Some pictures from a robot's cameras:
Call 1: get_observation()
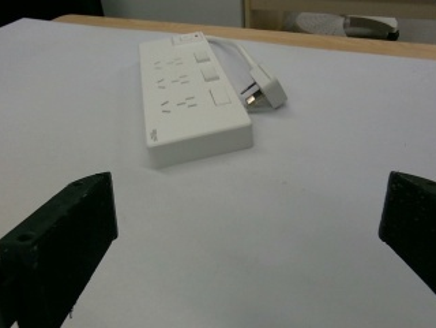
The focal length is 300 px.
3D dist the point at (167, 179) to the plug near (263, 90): 4.6 inches.
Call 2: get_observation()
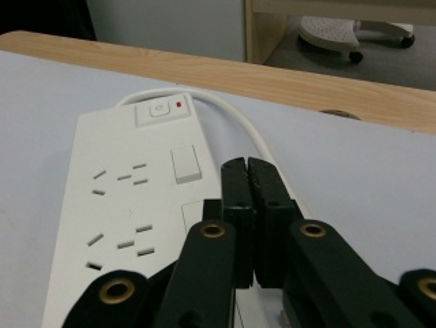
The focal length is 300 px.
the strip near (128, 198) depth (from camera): 6.1 inches.
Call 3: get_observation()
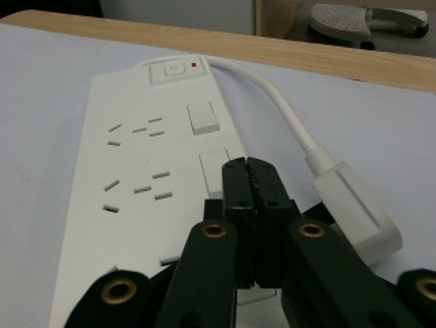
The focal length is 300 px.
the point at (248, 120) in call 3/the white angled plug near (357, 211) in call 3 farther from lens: The point at (248, 120) in call 3.
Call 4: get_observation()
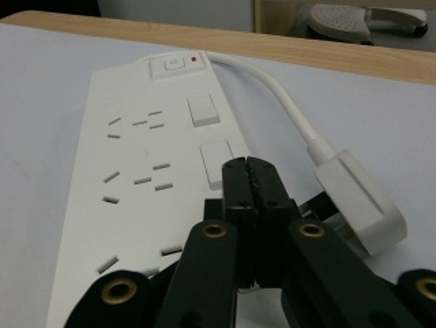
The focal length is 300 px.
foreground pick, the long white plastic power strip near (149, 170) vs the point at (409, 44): The long white plastic power strip near (149, 170).
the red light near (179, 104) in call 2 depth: 8.3 inches.
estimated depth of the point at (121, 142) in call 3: 6.2 inches.
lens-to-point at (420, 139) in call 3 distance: 6.8 inches.
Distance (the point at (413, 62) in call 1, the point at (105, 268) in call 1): 14.5 inches.
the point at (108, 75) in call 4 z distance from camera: 8.1 inches.
